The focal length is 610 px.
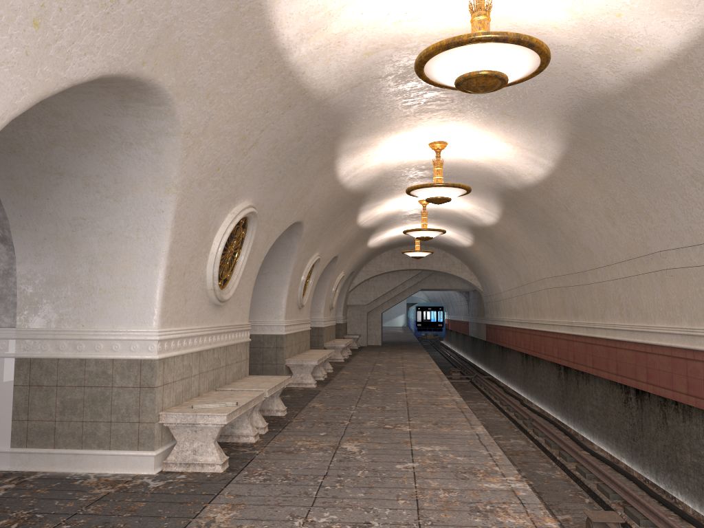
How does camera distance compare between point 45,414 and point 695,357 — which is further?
point 695,357

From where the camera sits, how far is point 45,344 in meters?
5.36

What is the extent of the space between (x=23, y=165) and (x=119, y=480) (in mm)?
2690

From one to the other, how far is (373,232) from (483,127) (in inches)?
347

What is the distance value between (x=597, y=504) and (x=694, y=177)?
4.45m

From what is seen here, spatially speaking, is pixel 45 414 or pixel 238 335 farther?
pixel 238 335

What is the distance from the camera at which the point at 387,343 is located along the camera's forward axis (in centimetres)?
2763

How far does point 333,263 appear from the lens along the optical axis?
16.6 m

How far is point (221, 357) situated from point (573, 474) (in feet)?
19.0

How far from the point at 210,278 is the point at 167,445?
1799 mm

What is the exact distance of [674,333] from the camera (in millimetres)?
7646

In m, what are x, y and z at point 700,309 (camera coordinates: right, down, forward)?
(4.01, 0.52, 7.00)

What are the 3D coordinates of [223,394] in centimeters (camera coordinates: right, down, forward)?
(-137, 139, 647)

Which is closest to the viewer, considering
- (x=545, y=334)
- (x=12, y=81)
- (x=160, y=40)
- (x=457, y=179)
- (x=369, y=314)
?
(x=12, y=81)

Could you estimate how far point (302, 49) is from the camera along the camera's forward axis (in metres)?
5.10

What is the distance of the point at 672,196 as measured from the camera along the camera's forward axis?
6820mm

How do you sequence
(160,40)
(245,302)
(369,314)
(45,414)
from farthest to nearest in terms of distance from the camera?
(369,314), (245,302), (45,414), (160,40)

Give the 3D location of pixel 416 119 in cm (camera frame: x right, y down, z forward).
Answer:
(87, -194, 821)

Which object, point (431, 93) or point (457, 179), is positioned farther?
point (457, 179)

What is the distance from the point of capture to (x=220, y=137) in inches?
207

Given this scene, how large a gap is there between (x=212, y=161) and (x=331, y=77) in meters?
1.47

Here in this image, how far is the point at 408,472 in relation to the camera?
17.4 ft

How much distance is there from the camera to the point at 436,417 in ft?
26.5
